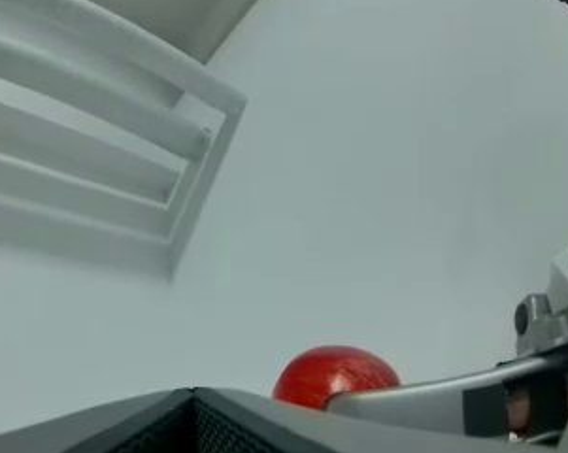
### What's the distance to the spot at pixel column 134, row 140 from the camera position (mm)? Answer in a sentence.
I'd say 1009 mm.

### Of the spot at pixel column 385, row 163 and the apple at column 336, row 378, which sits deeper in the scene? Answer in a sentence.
The spot at pixel column 385, row 163 is farther.

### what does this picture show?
a close-up from a gripper camera with a round red object, maybe an apple, in front of a plain pale background with white slats off to one side.

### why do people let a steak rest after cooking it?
resting helps the meat hold on to more of its juices when it's cut.

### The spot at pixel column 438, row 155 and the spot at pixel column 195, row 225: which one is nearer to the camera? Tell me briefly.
Going with the spot at pixel column 438, row 155.

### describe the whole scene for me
a shiny, rounded red object that looks like an apple pokes up near the bottom of the view, next to a metallic edge and some dark gripper-like parts. behind it is a plain pale wall or surface, and a white slatted structure sits in the upper left.

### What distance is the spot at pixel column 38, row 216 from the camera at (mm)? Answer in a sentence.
Its depth is about 680 mm.

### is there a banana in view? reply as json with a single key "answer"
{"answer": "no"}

